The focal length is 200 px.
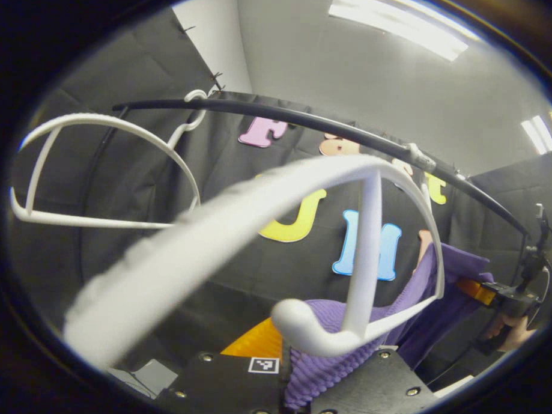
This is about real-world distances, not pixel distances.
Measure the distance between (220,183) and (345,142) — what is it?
0.728 meters

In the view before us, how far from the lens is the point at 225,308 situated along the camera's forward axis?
2.227 feet

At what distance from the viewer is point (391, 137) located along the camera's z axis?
1.063 metres

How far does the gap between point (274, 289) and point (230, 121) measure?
986 millimetres

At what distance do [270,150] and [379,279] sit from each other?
0.875 metres

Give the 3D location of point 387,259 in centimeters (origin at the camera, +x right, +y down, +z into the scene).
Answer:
(49.8, 26.6, 73.1)

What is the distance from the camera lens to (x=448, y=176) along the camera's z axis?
19.3 cm

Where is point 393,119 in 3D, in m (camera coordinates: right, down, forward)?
(1.430, -1.265, 1.826)

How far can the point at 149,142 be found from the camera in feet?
2.447

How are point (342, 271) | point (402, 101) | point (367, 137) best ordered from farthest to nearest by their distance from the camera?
point (402, 101)
point (342, 271)
point (367, 137)

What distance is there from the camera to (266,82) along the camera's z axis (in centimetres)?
195.7

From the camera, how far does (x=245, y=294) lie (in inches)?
27.41

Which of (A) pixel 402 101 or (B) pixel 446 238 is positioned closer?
(B) pixel 446 238

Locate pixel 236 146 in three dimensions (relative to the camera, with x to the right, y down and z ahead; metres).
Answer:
(-0.204, -0.354, 0.931)

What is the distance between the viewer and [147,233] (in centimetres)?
79.8

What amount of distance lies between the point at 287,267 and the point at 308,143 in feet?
2.359

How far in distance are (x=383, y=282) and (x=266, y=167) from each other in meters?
0.834

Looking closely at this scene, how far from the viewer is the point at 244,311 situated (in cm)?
67.5

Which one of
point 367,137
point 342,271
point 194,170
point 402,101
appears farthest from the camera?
point 402,101

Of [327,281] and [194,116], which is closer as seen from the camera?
[327,281]

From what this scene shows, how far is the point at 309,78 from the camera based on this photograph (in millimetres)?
1737

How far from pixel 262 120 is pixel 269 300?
1.016m
